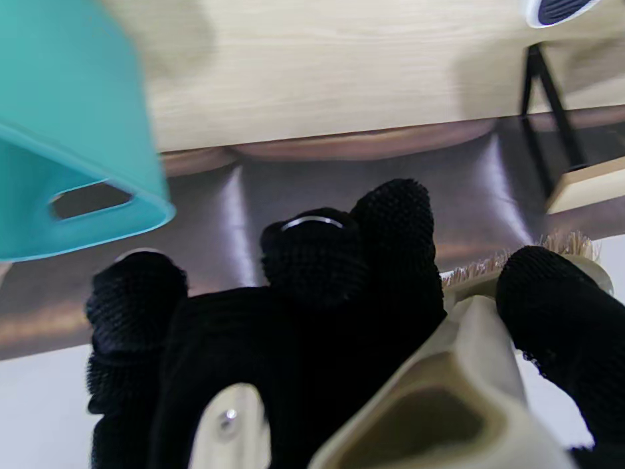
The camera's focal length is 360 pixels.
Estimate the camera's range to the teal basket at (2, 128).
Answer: Around 13.6 cm.
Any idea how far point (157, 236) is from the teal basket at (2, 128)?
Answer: Around 33.7 cm.
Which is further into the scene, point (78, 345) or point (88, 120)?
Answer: Point (78, 345).
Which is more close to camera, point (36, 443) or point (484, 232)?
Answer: Point (36, 443).
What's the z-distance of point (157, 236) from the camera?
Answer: Around 46.0 cm.
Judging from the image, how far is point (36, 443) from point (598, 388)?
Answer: Around 47.3 cm.
